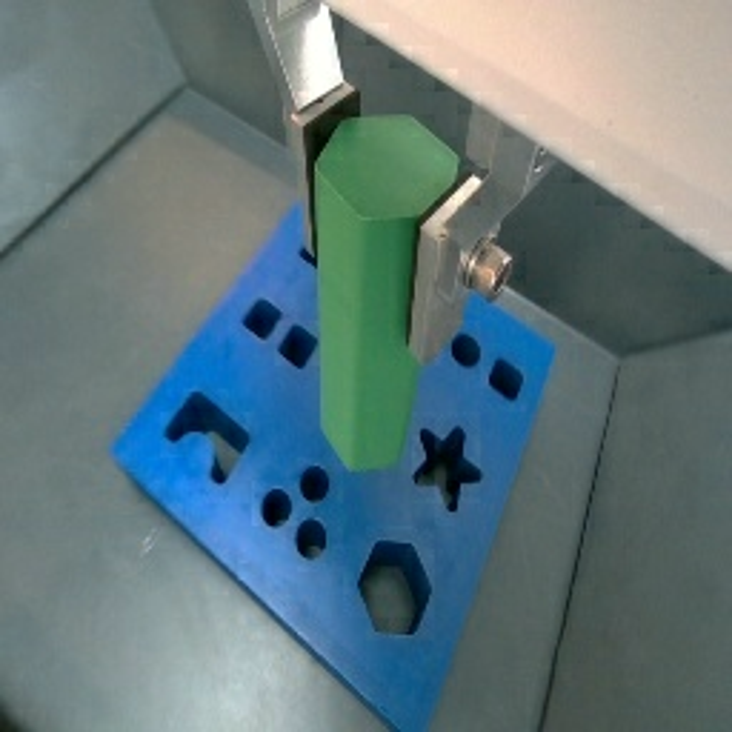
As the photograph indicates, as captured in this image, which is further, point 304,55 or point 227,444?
point 227,444

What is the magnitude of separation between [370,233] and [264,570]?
20.1cm

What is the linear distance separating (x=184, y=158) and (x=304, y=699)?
1.305 ft

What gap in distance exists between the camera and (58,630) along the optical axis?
0.944ft

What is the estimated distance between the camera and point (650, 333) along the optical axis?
1.232 feet

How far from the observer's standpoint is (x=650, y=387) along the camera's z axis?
0.360m

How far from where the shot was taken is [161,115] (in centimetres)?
48.6

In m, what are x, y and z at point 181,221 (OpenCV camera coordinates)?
(-0.170, -0.105, 0.430)

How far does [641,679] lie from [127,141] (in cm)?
55.9

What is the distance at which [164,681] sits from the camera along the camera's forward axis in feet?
0.921

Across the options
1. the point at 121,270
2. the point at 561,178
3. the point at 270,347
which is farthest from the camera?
the point at 121,270

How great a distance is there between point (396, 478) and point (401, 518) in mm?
20

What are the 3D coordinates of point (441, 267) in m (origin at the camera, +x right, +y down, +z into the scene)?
(0.020, -0.018, 0.108)

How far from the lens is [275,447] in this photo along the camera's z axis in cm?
29.4

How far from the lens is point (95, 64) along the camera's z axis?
448 mm

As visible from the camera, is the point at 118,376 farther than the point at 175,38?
No

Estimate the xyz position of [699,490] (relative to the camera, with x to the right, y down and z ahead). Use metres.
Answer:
(0.226, 0.062, 0.293)

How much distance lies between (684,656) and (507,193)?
264 mm

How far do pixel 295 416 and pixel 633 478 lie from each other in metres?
0.251

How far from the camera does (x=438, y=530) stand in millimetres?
280

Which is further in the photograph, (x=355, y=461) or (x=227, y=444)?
(x=227, y=444)

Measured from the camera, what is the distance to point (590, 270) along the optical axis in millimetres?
379

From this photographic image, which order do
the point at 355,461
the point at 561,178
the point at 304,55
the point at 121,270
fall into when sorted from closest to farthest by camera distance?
the point at 304,55 < the point at 355,461 < the point at 561,178 < the point at 121,270
